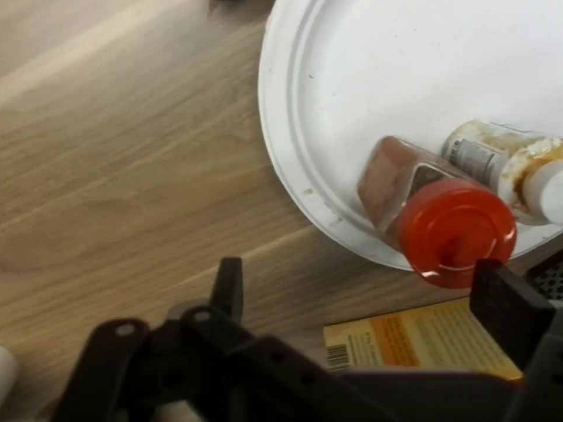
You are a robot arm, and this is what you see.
Operator: depth from camera for the spot at pixel (x=513, y=295)
In cm, please.
Robot: 13.3 centimeters
Operator: Is it the case that the spot at pixel (x=526, y=313) is closer to the camera than the spot at pixel (x=263, y=235)?
Robot: Yes
Operator: what depth is the spot at pixel (x=230, y=119) at
In cm, please.
Robot: 26.4 centimeters
Operator: Depth ordering question: the spot at pixel (x=524, y=47) in front of the spot at pixel (x=146, y=222) relative to the camera?
Robot: Yes
Operator: What distance separates the spot at pixel (x=379, y=360) from the camera in cm?
Robot: 26.2 centimeters
